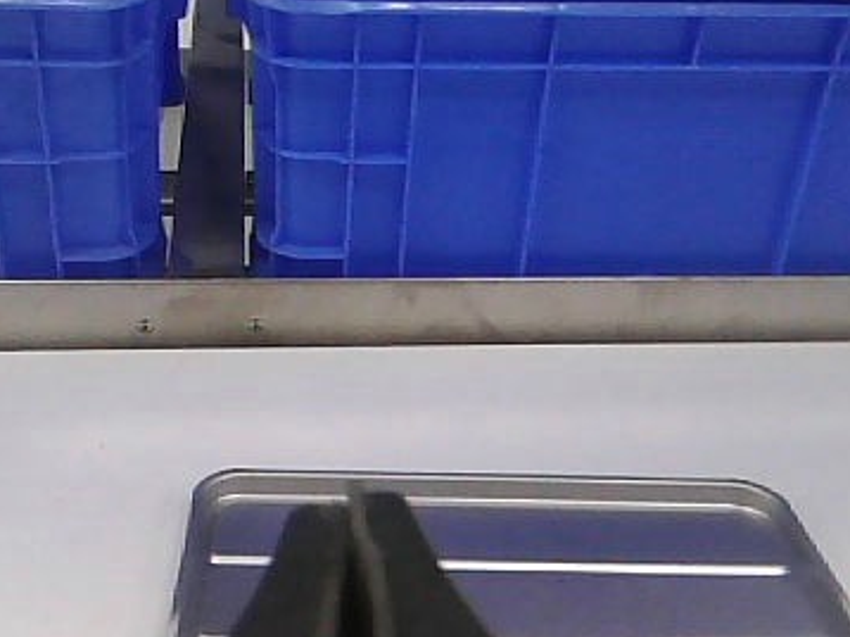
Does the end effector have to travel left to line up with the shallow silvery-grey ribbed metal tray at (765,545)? No.
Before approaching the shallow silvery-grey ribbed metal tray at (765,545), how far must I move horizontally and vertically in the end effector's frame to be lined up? Right 16.4 cm; down 18.8 cm.
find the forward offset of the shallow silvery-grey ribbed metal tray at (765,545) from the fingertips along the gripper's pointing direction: 29.1 cm.
